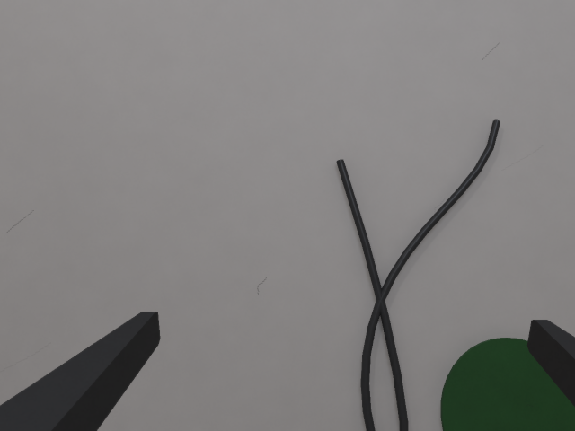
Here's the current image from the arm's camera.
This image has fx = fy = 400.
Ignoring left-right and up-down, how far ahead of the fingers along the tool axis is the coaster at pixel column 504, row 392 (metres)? ~0.132 m.
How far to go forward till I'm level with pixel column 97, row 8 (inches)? ~10.5 in.
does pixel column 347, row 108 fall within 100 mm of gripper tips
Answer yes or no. No.
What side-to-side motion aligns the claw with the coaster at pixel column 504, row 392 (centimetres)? Right by 11.2 cm.
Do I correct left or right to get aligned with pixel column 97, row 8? Left.
